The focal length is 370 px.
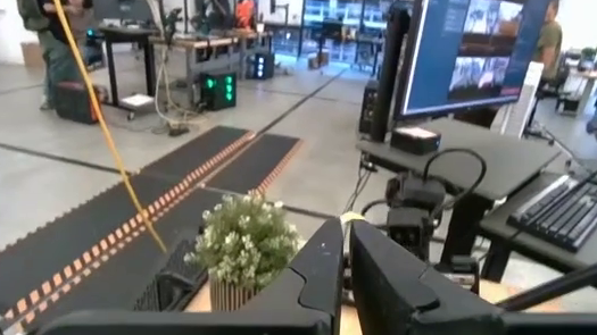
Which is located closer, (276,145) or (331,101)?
(276,145)

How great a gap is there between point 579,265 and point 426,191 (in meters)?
0.490

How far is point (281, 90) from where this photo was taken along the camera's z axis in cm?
554.2

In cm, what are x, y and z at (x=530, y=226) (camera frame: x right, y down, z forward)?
(54.2, 13.8, 83.3)

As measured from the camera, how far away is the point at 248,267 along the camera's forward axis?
0.532m

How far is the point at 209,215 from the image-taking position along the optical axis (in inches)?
23.41

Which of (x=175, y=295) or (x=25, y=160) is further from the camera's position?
(x=25, y=160)

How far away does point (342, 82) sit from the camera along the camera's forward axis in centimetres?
584.6

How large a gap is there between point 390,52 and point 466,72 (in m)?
0.238

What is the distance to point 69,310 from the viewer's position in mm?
1620

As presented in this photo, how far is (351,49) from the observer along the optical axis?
5524 millimetres

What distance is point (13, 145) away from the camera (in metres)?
3.154

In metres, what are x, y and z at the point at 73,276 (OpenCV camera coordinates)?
(-1.106, 0.537, 1.820)

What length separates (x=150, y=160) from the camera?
3.095 metres

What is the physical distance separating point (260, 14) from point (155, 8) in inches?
74.63

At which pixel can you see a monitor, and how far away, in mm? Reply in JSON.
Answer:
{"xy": [479, 35], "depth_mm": 1024}

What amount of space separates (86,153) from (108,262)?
5.144ft
